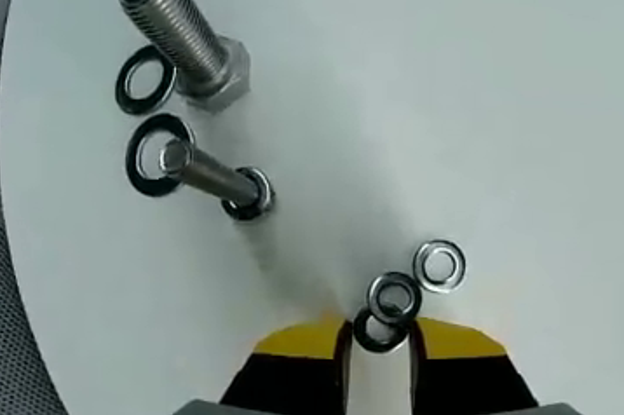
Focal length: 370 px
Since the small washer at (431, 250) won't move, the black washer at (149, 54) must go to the right in the image to meet it.
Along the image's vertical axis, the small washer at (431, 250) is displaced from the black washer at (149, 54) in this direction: down.
